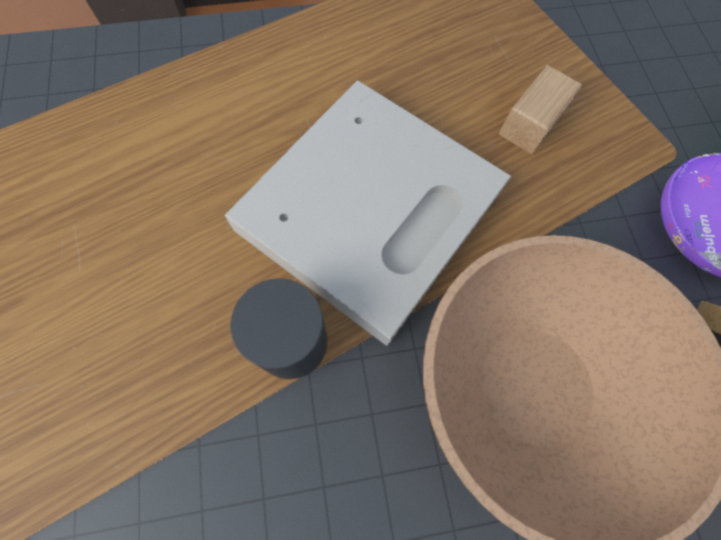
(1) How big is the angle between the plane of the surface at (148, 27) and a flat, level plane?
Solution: 0°.
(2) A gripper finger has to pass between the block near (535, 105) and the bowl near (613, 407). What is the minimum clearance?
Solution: 8 cm.
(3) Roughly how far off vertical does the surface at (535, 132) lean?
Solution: 0°.
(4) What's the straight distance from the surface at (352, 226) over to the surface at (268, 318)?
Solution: 8 cm.
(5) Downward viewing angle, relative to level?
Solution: 70°.
